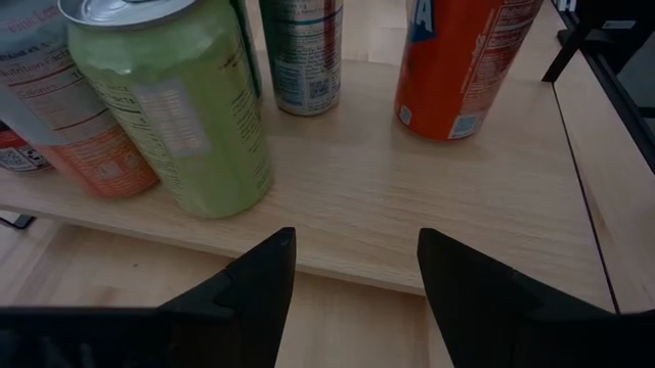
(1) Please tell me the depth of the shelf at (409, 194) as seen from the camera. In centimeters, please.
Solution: approximately 21.5 centimeters
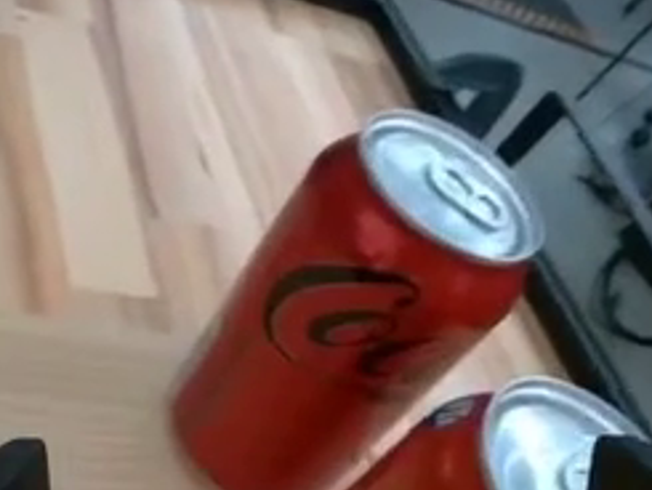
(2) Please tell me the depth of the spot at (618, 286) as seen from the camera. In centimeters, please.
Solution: approximately 251.1 centimeters
